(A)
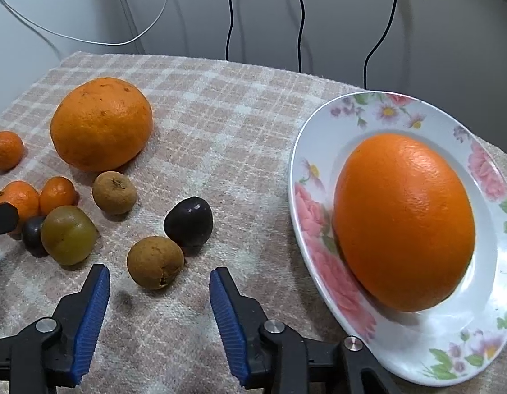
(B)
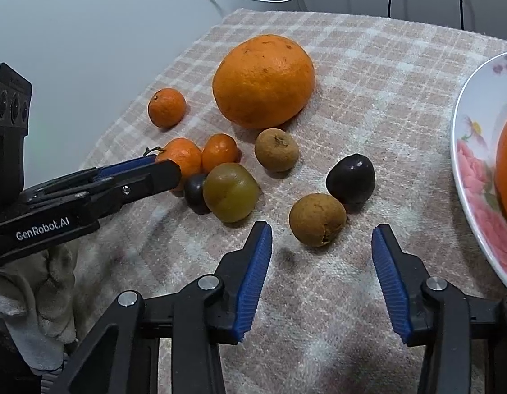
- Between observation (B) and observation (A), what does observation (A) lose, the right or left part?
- Left
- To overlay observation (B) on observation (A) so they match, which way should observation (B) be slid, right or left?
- Left
